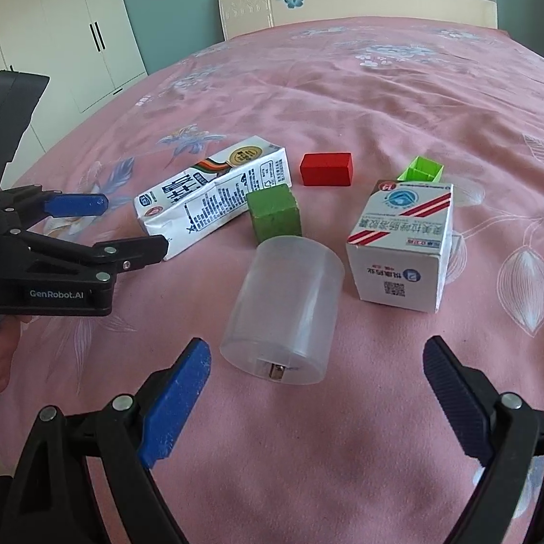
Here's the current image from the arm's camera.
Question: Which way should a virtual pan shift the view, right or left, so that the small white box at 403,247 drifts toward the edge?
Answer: left

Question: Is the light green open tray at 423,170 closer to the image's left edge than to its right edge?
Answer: no

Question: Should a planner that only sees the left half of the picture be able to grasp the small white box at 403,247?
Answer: no

